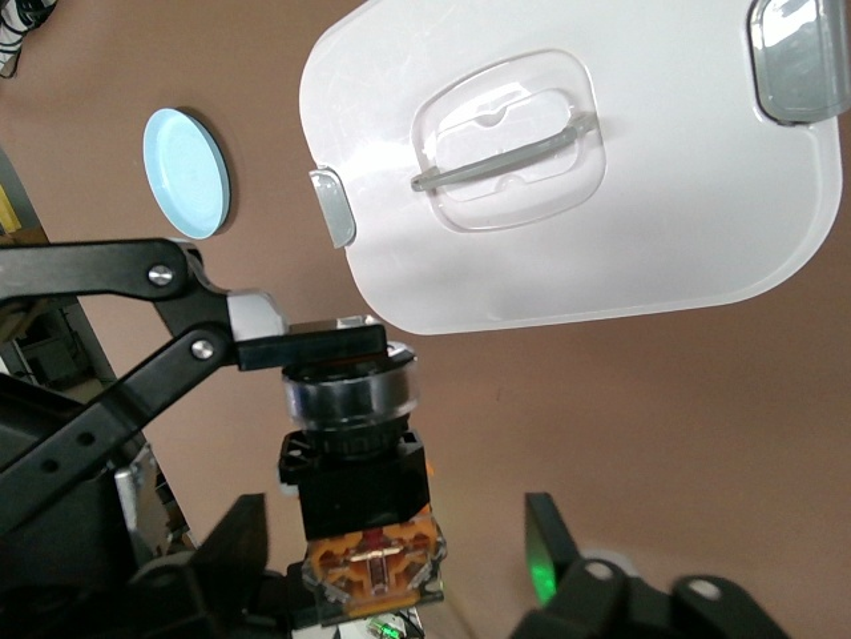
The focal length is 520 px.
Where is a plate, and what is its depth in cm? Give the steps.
Location: (184, 163)
Opposite edges: (165, 109), (207, 235)
Span in pixels = √((207 − 165)² + (235 − 109)²) = 133 px
Physical span ≈ 18.3 cm
Depth = focal length × physical span / span in pixels = 520 × 18.3 / 133 = 71.5 cm
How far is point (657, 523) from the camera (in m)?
0.538
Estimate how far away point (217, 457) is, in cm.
108.8
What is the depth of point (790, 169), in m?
0.247
